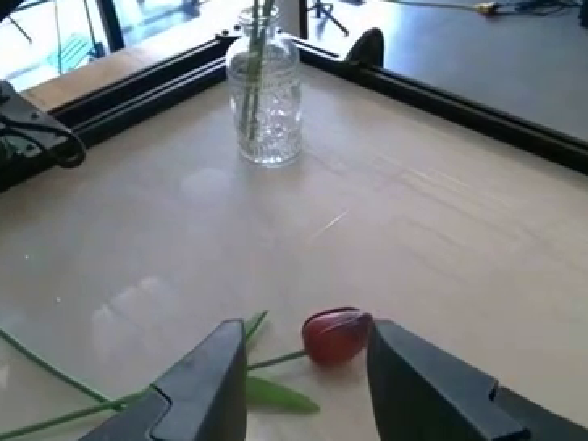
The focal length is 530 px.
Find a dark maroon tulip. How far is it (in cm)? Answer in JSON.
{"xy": [335, 330], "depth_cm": 31.1}
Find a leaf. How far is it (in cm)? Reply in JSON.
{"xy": [267, 394], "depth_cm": 31.3}
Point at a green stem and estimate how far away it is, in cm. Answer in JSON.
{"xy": [49, 424], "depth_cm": 31.3}
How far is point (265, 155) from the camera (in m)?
0.48
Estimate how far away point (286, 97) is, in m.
0.45
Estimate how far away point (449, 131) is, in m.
0.51
